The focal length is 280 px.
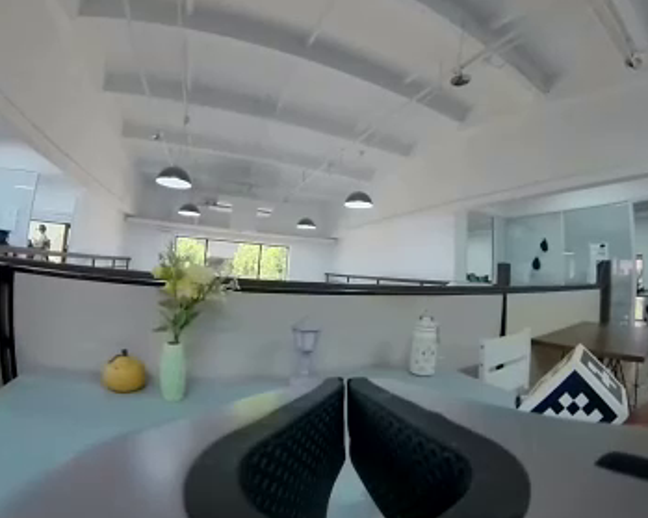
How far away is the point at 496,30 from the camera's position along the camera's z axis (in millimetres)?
2131

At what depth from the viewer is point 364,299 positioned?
0.88 meters

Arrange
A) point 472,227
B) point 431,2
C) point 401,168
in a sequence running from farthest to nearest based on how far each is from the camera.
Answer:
point 401,168 → point 472,227 → point 431,2

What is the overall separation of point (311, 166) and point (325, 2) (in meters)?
3.50

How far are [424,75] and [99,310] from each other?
4198 mm

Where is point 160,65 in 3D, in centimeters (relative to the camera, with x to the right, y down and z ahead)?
(-232.2, -265.6, 311.0)

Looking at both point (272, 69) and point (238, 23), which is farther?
point (272, 69)

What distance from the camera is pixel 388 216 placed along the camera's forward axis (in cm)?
568.3

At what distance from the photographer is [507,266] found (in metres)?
3.44

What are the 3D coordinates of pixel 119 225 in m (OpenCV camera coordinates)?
(-4.014, -0.607, 4.829)

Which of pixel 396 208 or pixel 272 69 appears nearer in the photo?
pixel 272 69

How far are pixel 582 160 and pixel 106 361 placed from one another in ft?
14.33

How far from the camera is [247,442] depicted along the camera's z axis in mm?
66

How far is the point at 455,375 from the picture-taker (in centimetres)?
79.1

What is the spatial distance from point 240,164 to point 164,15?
3.58 meters

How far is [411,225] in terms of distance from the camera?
5.16 m

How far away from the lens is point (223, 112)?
13.354 ft

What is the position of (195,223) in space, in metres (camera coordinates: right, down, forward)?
(-2.679, -0.715, 5.559)

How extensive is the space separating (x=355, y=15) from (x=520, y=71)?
79.22 inches

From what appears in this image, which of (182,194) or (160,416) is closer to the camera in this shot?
(160,416)

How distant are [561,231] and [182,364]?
18.363ft

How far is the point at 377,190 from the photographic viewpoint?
5.97m

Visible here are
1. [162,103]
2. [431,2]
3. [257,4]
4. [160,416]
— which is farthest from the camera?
[162,103]
